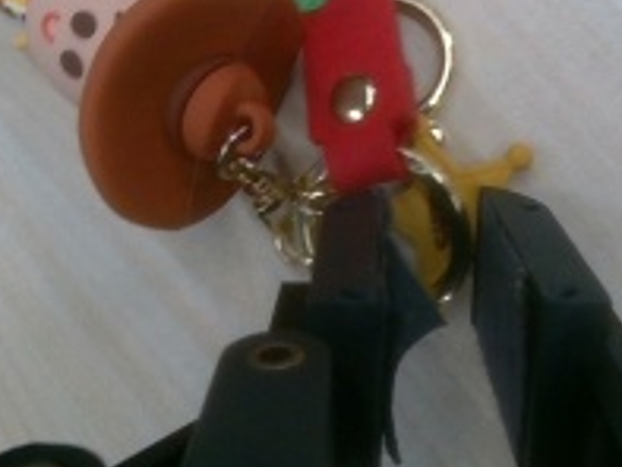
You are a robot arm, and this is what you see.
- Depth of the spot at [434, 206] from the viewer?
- 3.9 inches
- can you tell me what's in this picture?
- a dark gripper is reaching over a keychain with a brown hat-like piece, a red strap, gold metal rings and a yellow charm on a pale surface.
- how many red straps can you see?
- there's one red strap.
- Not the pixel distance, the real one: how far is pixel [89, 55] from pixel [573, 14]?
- 2.9 inches
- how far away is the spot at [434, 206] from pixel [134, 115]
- 1.7 inches
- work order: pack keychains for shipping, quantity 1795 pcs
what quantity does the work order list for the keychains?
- 1795 pcs
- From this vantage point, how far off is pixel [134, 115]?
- 3.7 inches
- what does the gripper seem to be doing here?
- picking up a keychain
